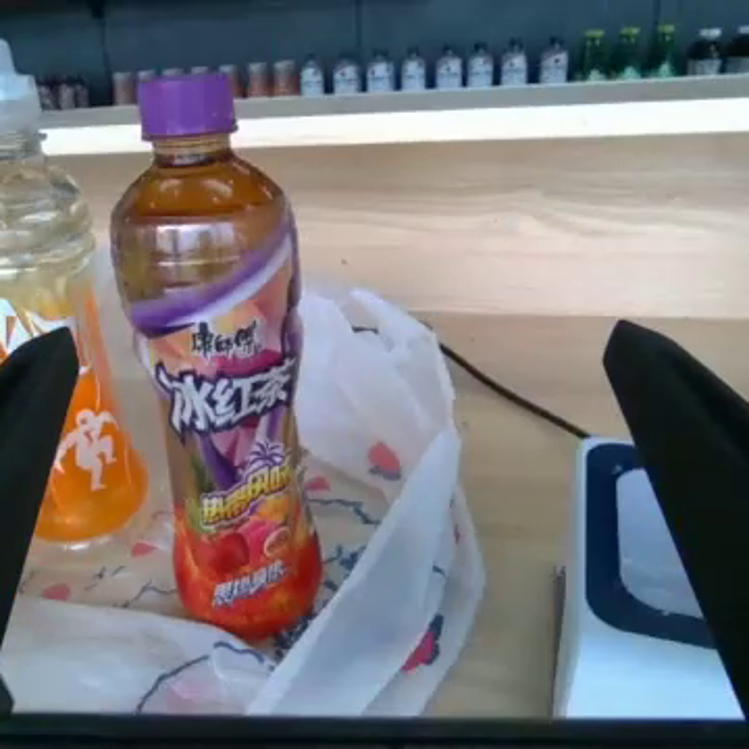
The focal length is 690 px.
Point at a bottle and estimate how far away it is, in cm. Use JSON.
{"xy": [200, 219], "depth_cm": 21.4}
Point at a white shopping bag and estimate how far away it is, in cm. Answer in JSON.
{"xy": [107, 654], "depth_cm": 29.5}
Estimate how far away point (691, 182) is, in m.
0.51
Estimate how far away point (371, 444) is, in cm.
39.8
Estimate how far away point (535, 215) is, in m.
0.54
